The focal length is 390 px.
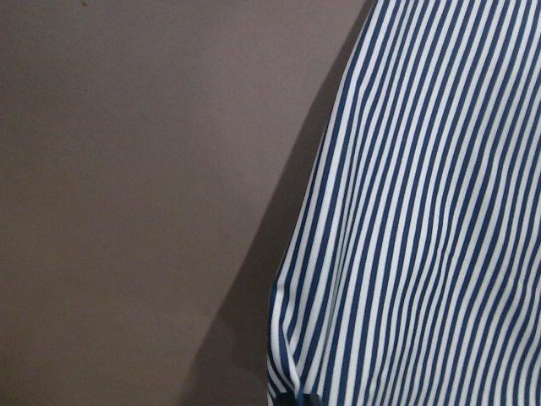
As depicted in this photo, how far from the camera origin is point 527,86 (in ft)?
0.756

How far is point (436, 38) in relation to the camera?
226mm

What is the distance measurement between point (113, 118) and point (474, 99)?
0.206 m

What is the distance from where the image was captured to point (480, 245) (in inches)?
8.94

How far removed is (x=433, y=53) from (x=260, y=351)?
19.3cm

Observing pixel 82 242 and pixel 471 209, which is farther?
pixel 471 209

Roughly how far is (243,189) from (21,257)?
121 mm

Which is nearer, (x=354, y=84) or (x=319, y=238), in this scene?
(x=319, y=238)

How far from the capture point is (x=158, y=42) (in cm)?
21.5

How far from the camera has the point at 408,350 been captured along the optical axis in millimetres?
215

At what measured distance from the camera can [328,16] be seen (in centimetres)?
22.0

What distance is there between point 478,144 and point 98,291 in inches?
9.04

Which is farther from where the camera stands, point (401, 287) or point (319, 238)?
point (401, 287)

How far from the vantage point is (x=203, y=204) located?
0.695 ft

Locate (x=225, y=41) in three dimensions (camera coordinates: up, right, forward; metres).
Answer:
(0.090, -0.025, 0.217)

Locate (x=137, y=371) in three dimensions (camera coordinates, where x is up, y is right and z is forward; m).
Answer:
(-0.088, -0.070, 0.207)

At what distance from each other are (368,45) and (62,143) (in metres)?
0.176

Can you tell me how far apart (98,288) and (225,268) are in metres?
0.067

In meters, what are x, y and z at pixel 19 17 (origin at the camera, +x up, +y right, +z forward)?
(0.103, -0.137, 0.213)

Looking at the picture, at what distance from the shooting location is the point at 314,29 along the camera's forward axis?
0.219 m

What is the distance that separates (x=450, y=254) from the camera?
22.6 cm
